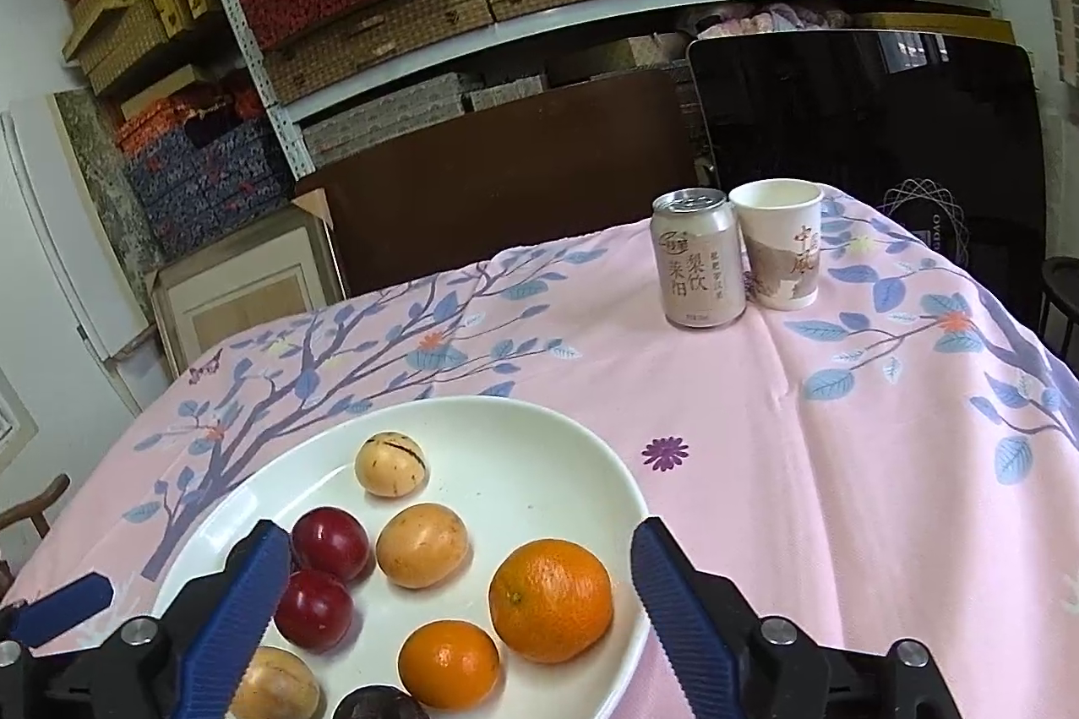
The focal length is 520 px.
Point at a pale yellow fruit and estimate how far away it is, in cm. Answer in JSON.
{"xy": [278, 694], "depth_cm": 17.4}
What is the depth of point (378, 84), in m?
1.003
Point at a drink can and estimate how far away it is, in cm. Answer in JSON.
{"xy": [695, 236], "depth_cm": 30.9}
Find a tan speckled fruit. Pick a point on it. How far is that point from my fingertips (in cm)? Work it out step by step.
Where the fingertips would meet: pixel (467, 532), depth ≈ 12.9 cm
Tan speckled fruit: pixel (390, 465), depth ≈ 28.3 cm
Ahead = object depth - fingertip depth = 28.3 - 12.9 = 15.4 cm
Right of the fingertips ≈ -4.1 cm
Down from the fingertips ≈ 0.6 cm
Total distance = sqrt(ahead^2 + right^2 + down^2) = sqrt(15.4^2 + (-4.1)^2 + 0.6^2) = 15.9 cm
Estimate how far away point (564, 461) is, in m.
0.254
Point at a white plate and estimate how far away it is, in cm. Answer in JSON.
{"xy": [522, 473], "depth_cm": 27.3}
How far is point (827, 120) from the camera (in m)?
0.728
